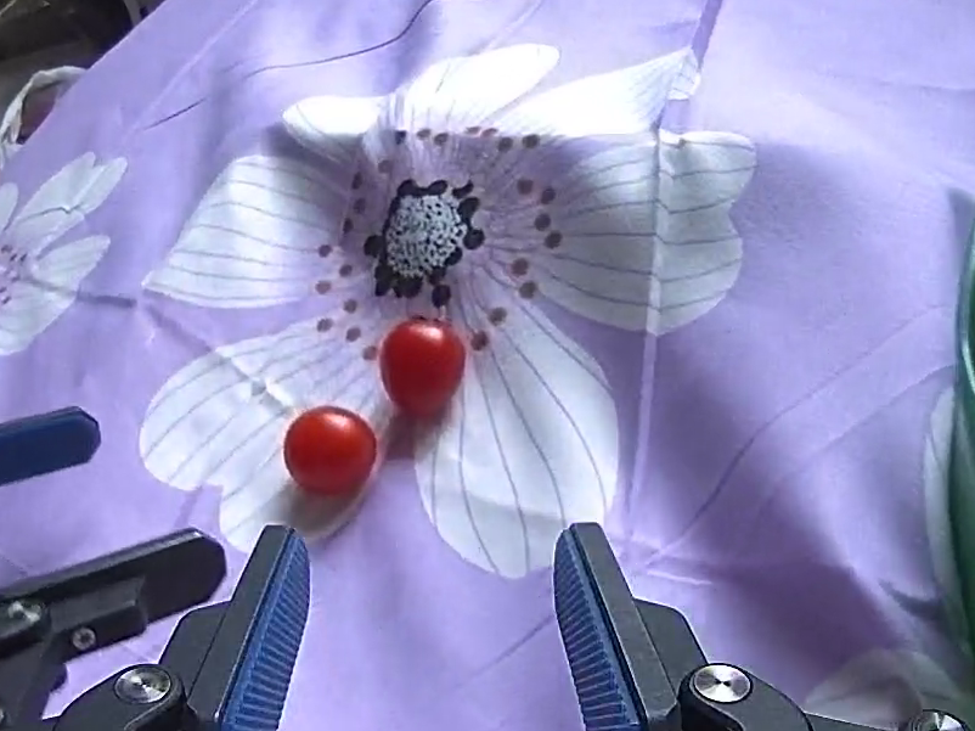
<question>How wide must the gripper open to fit around the glossy red cherry tomato at (330, 446)? Reply in plain English.</question>
<answer>Something like 1.1 in.</answer>
<question>depth from camera for the glossy red cherry tomato at (330, 446)
Reply in plain English.</question>
<answer>Somewhere near 8.8 in.</answer>
